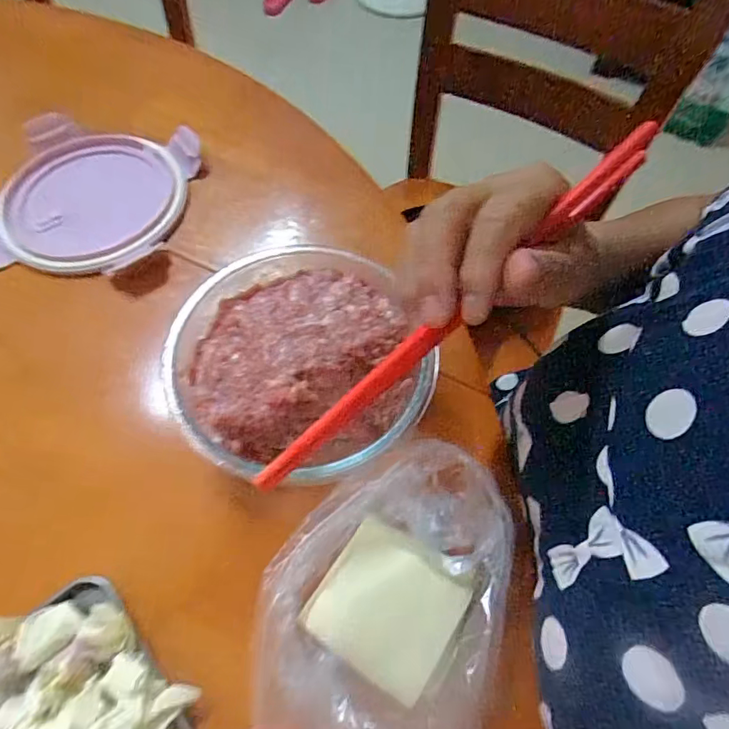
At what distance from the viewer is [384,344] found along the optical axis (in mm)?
321

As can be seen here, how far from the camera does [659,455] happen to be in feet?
0.744

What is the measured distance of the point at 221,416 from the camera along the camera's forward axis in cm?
29.9

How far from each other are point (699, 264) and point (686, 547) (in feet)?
0.486

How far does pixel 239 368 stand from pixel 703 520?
0.255 metres

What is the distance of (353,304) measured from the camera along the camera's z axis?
33.1 cm

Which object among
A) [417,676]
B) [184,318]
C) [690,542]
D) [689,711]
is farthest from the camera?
[184,318]

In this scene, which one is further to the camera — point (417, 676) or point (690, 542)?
point (417, 676)

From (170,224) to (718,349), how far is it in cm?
41.6

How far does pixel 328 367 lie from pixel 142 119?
0.409 m

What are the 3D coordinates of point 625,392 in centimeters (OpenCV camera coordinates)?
(13.3, 1.4, 24.7)

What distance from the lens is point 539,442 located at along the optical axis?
279mm

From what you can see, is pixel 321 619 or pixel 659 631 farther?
pixel 321 619

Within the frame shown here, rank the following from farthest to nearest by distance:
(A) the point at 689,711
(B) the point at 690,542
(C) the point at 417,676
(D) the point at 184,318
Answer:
(D) the point at 184,318 > (C) the point at 417,676 > (B) the point at 690,542 > (A) the point at 689,711

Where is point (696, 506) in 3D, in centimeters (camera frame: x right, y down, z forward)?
(14.3, 6.1, 20.9)

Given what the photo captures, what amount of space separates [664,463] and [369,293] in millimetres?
199

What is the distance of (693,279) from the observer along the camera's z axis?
257mm

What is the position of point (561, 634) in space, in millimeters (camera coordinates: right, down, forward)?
(94, 129, 231)

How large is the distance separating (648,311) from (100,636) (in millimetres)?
353

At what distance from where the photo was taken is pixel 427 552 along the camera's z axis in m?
0.300

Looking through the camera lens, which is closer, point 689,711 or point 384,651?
point 689,711

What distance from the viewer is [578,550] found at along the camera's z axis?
24.6cm

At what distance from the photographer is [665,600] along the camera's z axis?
20.3 centimetres
